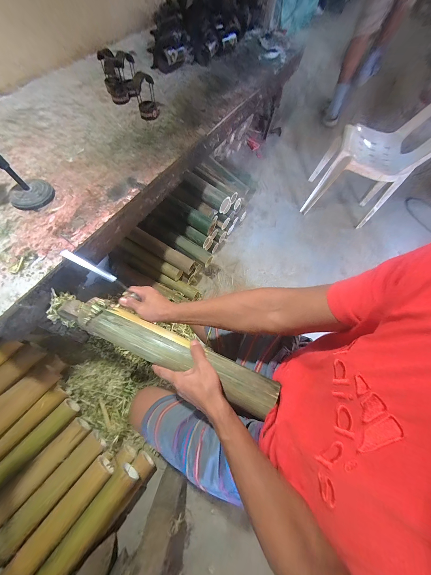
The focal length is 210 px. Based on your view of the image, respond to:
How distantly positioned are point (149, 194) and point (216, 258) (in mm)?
550

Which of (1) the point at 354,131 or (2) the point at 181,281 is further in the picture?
(1) the point at 354,131

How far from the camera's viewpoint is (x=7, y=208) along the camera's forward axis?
0.58m

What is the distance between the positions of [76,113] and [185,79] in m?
0.47

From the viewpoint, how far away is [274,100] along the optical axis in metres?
1.42

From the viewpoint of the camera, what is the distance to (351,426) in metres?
0.24

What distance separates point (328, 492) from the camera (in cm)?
21.8

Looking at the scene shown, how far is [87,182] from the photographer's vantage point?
2.059 feet

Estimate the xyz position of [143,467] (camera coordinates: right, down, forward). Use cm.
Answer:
(-23.6, 59.3, 70.5)

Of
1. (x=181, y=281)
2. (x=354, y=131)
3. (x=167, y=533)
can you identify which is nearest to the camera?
(x=167, y=533)

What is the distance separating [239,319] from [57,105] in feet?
3.38

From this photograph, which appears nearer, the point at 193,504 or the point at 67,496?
the point at 67,496

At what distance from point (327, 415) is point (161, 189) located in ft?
2.47

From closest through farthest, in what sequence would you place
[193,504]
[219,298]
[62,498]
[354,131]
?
1. [219,298]
2. [62,498]
3. [193,504]
4. [354,131]

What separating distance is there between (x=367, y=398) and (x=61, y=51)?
1436 mm

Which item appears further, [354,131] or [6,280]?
[354,131]

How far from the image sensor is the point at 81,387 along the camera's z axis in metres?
0.75

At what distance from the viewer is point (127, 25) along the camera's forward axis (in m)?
0.96

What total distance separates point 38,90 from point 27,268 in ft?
2.60

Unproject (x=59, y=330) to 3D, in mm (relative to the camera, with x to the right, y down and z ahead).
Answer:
(-505, 140, 691)

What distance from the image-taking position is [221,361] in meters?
0.43

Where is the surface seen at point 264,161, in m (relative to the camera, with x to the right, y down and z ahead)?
(0.364, -0.942, 1.604)

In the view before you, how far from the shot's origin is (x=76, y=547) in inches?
23.82
